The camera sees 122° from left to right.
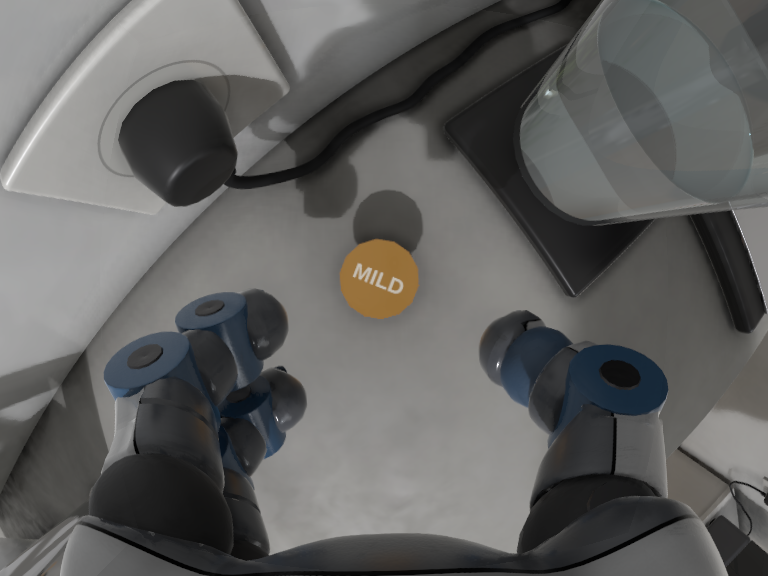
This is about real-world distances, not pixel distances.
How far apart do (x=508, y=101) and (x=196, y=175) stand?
16.3 centimetres

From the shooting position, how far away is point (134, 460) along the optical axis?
42 millimetres

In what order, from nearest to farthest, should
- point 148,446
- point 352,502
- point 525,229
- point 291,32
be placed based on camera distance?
point 148,446 → point 291,32 → point 525,229 → point 352,502

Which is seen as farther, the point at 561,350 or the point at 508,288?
the point at 508,288

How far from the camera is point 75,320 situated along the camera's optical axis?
6.39 inches

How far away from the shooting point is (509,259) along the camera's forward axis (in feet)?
0.625

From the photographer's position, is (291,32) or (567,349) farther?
(291,32)

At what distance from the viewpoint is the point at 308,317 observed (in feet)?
0.641

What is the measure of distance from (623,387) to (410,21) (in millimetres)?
187

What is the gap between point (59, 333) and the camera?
0.155 metres

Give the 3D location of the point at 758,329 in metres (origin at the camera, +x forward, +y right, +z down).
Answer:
(0.188, 0.319, 0.035)

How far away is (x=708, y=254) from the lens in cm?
18.2

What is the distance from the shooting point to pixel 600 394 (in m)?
0.066

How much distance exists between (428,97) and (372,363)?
154 millimetres

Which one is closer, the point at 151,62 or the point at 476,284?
the point at 151,62

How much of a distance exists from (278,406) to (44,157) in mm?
104

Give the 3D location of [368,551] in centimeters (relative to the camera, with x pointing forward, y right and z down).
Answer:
(3.2, -0.2, 2.9)

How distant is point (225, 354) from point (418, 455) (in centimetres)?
15.6

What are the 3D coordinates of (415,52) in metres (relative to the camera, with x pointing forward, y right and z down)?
(0.183, 0.019, -0.140)

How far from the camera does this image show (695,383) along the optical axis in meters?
0.193

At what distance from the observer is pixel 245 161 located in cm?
18.0

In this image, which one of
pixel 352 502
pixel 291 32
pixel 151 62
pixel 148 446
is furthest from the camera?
pixel 352 502

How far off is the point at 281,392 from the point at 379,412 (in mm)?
103
